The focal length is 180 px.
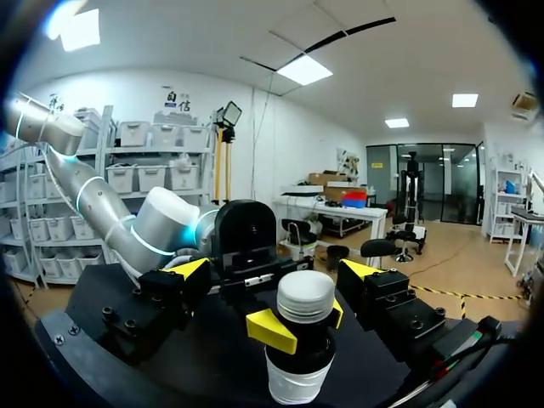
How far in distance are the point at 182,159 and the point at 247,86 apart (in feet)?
5.94

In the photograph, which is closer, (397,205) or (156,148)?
(156,148)

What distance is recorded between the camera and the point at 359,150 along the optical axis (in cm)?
480.5

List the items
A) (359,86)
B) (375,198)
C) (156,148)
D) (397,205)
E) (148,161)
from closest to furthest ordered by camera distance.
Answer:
(156,148) → (148,161) → (359,86) → (375,198) → (397,205)

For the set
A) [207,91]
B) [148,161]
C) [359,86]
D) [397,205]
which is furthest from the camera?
[397,205]

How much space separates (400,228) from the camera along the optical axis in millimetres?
2592

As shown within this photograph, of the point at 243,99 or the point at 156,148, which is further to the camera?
the point at 243,99

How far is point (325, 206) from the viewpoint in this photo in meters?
2.04

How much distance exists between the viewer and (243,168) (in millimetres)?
2487

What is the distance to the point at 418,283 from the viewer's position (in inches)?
52.40

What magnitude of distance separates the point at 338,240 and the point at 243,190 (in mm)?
1799

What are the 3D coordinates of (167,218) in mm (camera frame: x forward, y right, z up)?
(247, -175, -27)

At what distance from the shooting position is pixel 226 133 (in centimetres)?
182.4

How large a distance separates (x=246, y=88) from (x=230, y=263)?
290.0cm

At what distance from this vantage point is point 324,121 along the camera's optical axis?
3.65 meters

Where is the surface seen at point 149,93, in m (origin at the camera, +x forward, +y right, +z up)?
(1.511, -1.599, 1.354)

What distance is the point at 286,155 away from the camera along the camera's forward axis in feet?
9.81

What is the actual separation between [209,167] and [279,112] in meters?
1.75

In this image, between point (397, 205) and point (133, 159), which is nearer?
point (133, 159)

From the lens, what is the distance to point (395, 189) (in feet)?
15.02

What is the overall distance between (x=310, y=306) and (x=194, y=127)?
1876 millimetres

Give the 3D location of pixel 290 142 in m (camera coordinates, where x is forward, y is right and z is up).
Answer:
(3.022, 0.239, 1.043)

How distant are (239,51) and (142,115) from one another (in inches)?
55.02
